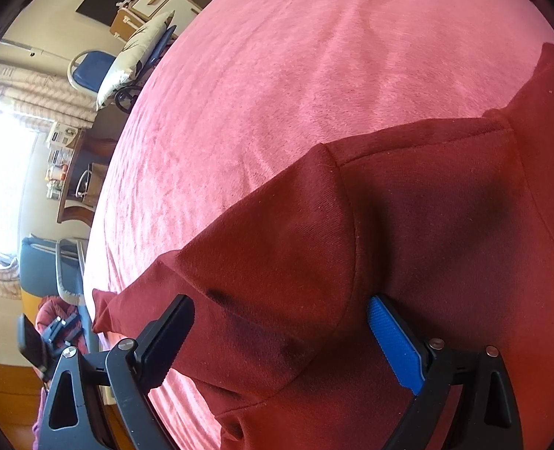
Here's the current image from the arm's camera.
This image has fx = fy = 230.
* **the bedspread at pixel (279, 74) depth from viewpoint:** 16.3 centimetres
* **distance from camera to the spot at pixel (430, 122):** 9.2 centimetres
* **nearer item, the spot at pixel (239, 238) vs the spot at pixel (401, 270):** The spot at pixel (401, 270)
